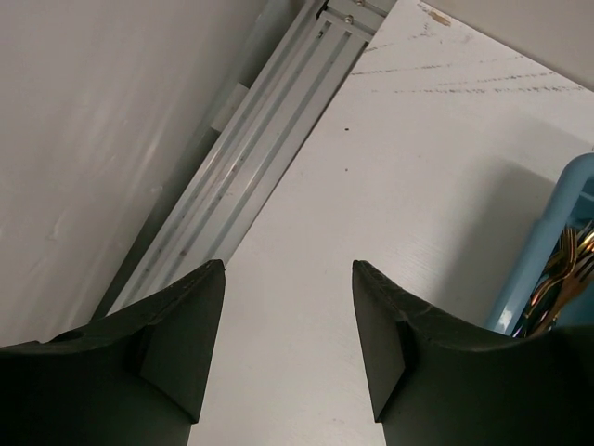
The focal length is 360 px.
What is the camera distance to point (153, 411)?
0.08 m

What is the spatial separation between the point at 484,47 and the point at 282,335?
16.75 inches

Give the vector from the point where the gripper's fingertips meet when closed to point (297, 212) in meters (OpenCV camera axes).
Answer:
(0.003, -0.035, 0.283)

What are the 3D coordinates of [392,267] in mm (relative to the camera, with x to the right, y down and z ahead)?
(107, 45, 421)

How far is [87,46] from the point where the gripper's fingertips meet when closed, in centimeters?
23.7

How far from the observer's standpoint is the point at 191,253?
1.476 feet

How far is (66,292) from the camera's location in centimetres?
40.7

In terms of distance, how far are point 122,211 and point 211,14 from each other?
0.788 ft

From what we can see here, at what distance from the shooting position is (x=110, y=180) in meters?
0.37

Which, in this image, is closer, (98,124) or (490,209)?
(98,124)

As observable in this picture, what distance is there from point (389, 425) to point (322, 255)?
1.099 ft

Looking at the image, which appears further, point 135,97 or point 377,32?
point 377,32

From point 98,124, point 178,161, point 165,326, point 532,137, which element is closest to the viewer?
point 165,326

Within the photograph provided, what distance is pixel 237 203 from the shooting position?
45.2 centimetres

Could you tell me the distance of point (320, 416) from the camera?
1.330 ft

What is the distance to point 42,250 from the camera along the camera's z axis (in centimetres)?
33.4

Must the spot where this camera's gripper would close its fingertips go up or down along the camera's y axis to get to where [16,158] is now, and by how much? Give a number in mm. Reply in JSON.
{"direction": "up", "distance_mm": 66}

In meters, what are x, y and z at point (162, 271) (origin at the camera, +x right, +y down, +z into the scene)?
(-0.170, 0.054, 0.450)

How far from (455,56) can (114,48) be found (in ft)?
1.25

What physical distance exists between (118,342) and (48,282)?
0.38 meters

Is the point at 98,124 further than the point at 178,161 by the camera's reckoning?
No

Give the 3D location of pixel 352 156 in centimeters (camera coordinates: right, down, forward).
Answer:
(6.3, -8.6, 43.7)

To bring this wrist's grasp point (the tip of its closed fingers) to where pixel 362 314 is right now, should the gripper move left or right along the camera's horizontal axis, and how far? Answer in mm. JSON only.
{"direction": "right", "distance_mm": 27}

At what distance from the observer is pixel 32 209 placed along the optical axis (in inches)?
11.64

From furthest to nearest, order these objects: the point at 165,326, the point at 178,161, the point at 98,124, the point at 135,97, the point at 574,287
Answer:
1. the point at 178,161
2. the point at 574,287
3. the point at 135,97
4. the point at 98,124
5. the point at 165,326

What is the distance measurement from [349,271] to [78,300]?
1.090 ft

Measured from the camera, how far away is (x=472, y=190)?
42.5 centimetres
